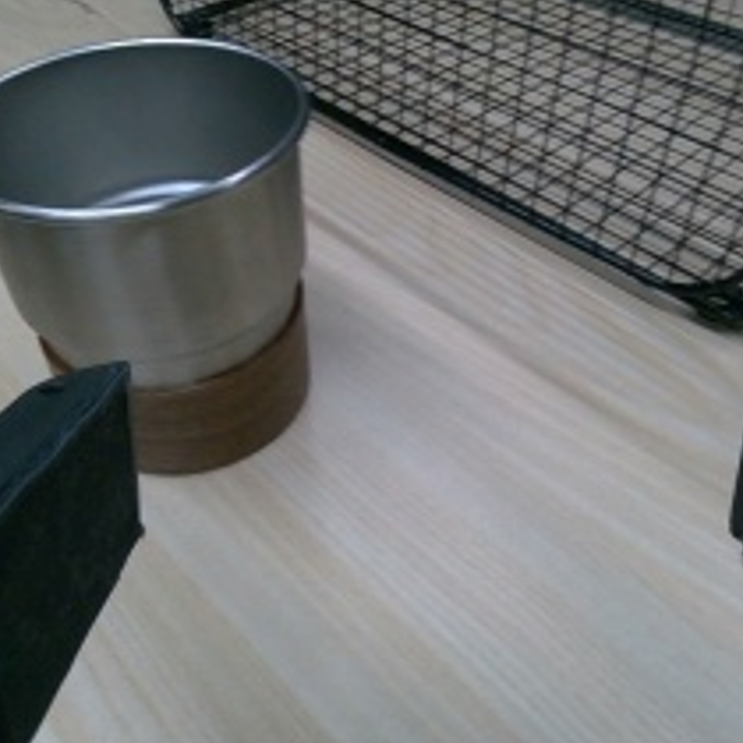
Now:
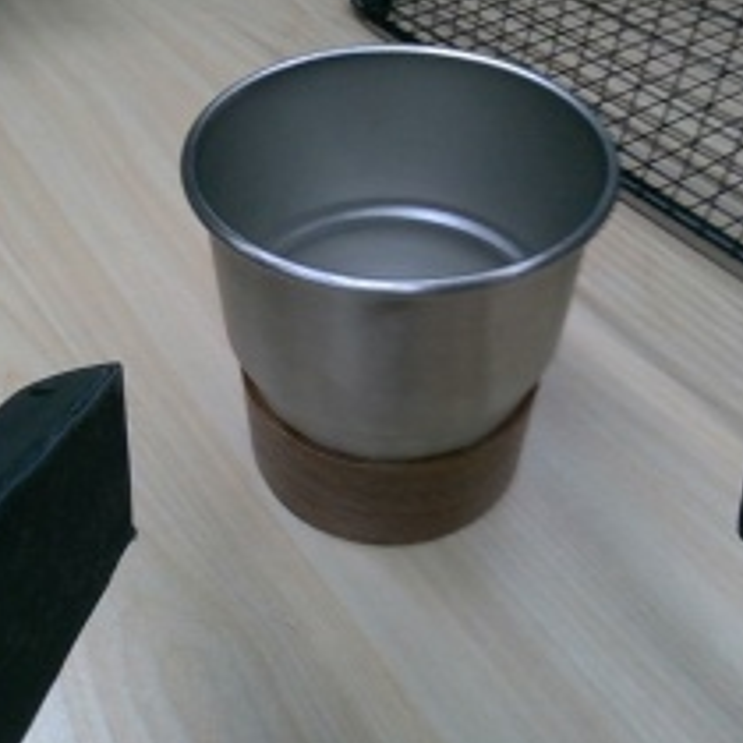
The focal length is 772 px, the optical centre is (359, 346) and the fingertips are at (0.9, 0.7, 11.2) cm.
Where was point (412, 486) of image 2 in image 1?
[188, 409]
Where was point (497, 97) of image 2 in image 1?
[222, 73]
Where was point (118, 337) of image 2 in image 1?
out of view
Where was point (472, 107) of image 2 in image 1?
[205, 86]
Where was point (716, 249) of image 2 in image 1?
[487, 204]
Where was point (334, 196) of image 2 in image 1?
[106, 179]
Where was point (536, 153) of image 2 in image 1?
[266, 117]
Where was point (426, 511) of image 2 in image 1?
[210, 434]
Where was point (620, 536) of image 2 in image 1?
[396, 445]
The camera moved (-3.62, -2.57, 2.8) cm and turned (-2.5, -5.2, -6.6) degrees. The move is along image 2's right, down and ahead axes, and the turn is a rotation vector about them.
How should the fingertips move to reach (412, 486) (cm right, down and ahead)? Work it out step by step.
Match in image 1: (188, 409)
Lens distortion: small
Without the rotation = (188, 409) rotated by (2.5, 5.2, 6.6) degrees = (256, 359)
Disparity in x = 256 − 412 = -156 px
Pixels from centre = 256 − 359 = -103 px
Depth = (focal length × move right − pixels from centre × move ahead) ÷ disparity = (772 × (-3.62) − (-103) × 2.8) ÷ (-156) = (-2794.64 − (-288.4)) ÷ (-156) = -2506.24 ÷ (-156) = 16.1 cm
Right of the camera = (x − centre x) × depth ÷ focal length = (412 − 359) × 16.1 ÷ 772 = 1.1 cm
Down from the camera = (y − centre y) × depth ÷ focal length = (486 − 346) × 16.1 ÷ 772 = 2.9 cm
Offset = (right, down, depth) − fingertips = (1.1, 2.9, 16.1) − (0.9, 0.7, 11.2) = (0.2, 2.2, 4.9) cm
Would the fingertips close on that exact spot? no
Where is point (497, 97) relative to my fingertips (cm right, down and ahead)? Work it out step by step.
Match in image 1: (222, 73)
Lens distortion: small
Without the rotation = (222, 73) rotated by (2.5, 5.2, 6.6) degrees = (326, 27)
Disparity in x = 326 − 497 = -171 px
Pixels from centre = 326 − 359 = -33 px
Depth = (focal length × move right − pixels from centre × move ahead) ÷ disparity = (772 × (-3.62) − (-33) × 2.8) ÷ (-171) = (-2794.64 − (-92.4)) ÷ (-171) = -2702.24 ÷ (-171) = 15.8 cm
Right of the camera = (x − centre x) × depth ÷ focal length = (497 − 359) × 15.8 ÷ 772 = 2.8 cm
Down from the camera = (y − centre y) × depth ÷ focal length = (97 − 346) × 15.8 ÷ 772 = -5.1 cm
Offset = (right, down, depth) − fingertips = (2.8, -5.1, 15.8) − (0.9, 0.7, 11.2) = (1.9, -5.8, 4.6) cm
Would the fingertips close on that exact spot? no
